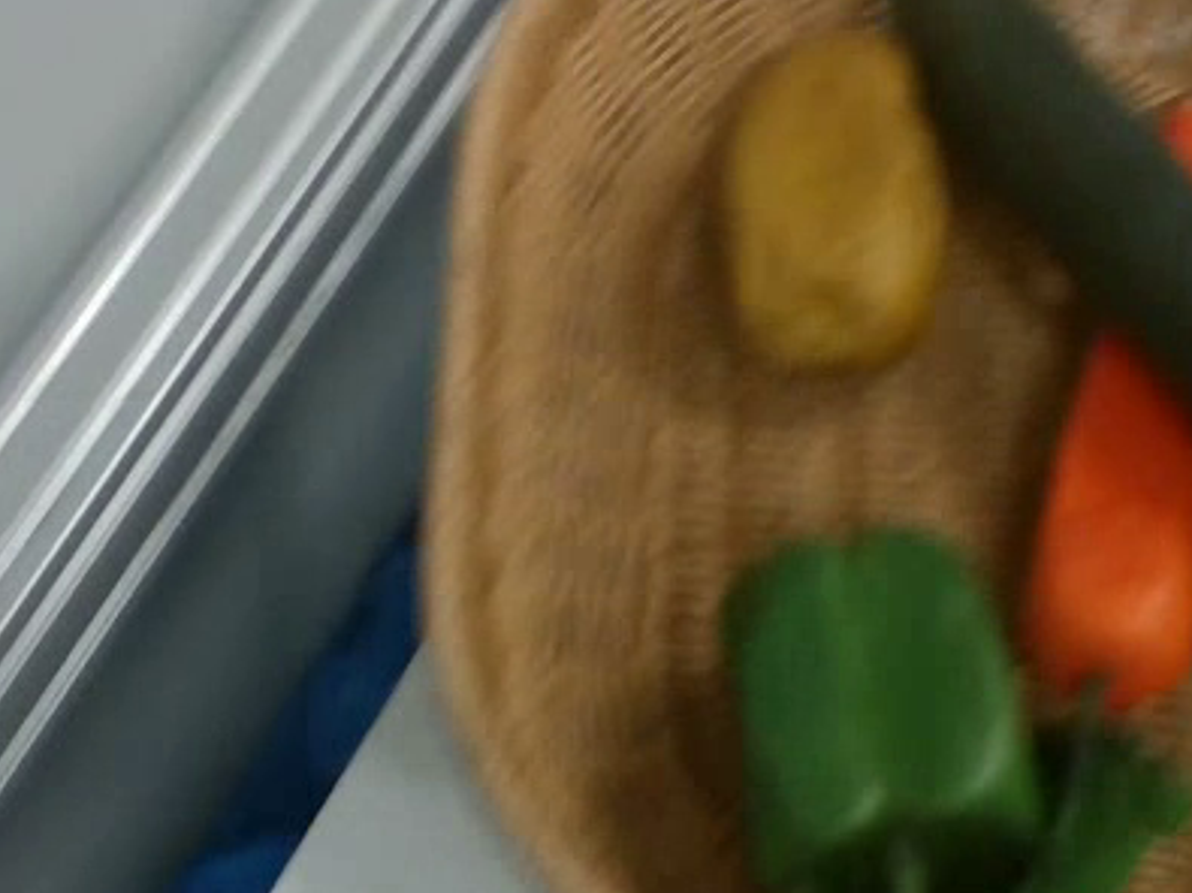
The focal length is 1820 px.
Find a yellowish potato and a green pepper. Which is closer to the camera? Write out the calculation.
Yellowish potato: at (834, 194), depth ≈ 45.6 cm
Green pepper: at (879, 725), depth ≈ 39.2 cm
Compare the depths: 39.2 < 45.6
Answer: green pepper
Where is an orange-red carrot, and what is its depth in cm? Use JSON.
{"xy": [1121, 556], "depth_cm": 42.6}
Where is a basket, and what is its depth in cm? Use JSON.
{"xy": [532, 571], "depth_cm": 46.2}
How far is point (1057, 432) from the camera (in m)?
0.476
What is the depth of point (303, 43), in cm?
63.3
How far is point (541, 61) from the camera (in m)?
0.478
